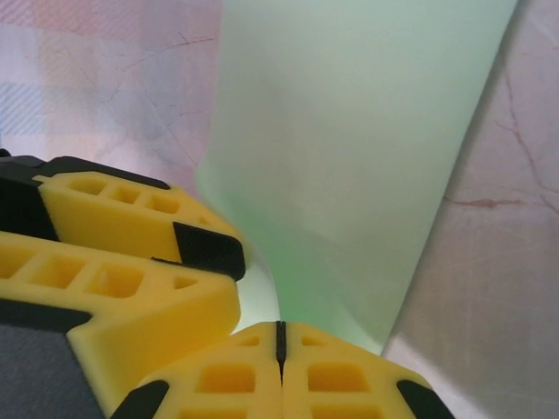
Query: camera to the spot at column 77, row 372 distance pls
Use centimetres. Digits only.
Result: 6.7
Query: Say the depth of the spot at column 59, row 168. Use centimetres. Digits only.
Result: 11.4
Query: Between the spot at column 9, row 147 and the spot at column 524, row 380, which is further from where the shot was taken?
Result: spot at column 9, row 147
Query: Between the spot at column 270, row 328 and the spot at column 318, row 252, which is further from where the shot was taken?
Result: spot at column 318, row 252
